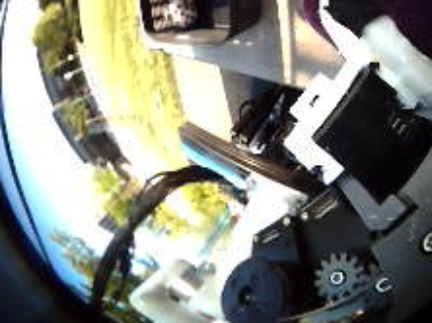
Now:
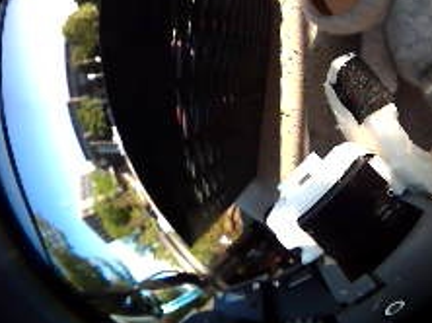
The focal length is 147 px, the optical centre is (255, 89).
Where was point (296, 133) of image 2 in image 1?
out of view
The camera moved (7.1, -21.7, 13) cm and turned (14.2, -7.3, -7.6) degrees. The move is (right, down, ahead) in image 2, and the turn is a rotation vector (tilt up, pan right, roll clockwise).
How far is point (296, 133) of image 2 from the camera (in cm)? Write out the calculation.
In image 1: out of view, so can't triangulate
Depth by eye ≈ 15.6 cm
